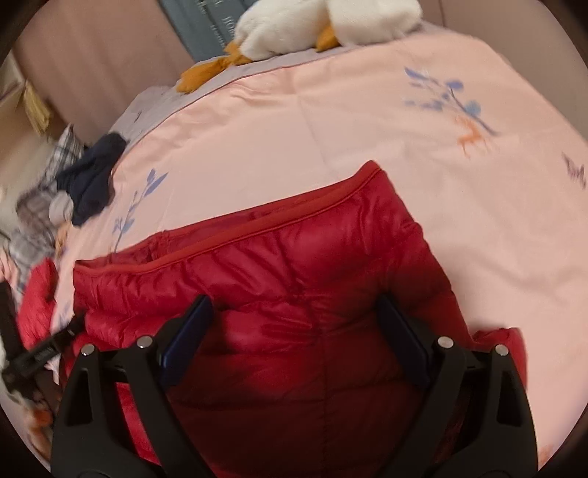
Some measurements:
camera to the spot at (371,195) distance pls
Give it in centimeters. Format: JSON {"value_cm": 11.3}
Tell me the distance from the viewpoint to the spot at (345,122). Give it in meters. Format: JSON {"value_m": 0.266}
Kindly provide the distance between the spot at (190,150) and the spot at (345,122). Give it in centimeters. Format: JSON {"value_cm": 30.8}
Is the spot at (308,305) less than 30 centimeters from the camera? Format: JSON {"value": true}
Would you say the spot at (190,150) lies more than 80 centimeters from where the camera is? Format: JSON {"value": false}
